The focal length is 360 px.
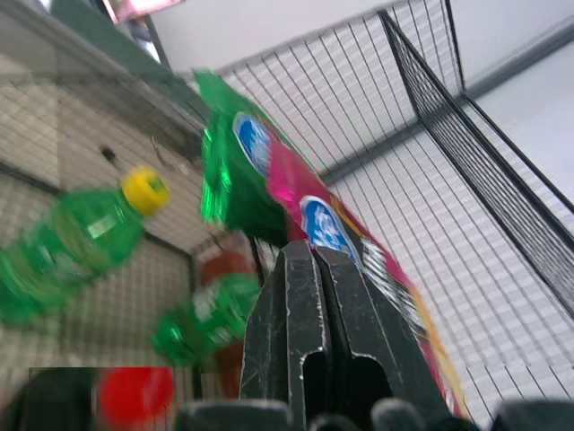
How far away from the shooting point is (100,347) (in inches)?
12.10

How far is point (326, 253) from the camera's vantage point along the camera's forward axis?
8.5cm

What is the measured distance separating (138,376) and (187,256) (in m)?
0.340

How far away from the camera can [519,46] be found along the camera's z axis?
2.536ft

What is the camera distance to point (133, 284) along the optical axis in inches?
14.93

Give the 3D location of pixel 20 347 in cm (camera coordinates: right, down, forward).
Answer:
(-19.2, 9.5, 25.4)

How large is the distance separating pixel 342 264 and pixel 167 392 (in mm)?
120

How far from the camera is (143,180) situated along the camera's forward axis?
228 millimetres

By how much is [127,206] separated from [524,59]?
88.1 centimetres

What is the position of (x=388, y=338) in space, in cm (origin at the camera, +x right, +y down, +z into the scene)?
(1.9, 2.1, 6.2)

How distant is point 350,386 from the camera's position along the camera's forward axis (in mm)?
61

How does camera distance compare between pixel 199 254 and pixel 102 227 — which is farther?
pixel 199 254

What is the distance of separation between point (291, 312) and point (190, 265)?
17.21 inches

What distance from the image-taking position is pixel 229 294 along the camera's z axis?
33.4 cm

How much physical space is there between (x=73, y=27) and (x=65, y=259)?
33.1cm

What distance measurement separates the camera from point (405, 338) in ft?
0.206

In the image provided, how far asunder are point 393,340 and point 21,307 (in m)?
0.292

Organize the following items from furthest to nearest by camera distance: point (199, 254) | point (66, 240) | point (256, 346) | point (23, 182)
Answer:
1. point (199, 254)
2. point (23, 182)
3. point (66, 240)
4. point (256, 346)

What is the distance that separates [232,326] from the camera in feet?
1.124

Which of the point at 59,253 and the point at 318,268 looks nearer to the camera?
the point at 318,268

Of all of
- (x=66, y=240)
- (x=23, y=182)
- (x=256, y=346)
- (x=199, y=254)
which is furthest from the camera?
(x=199, y=254)

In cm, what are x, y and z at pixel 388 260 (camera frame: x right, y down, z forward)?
(6.3, 2.6, 21.0)

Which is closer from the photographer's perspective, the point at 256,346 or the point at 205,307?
the point at 256,346
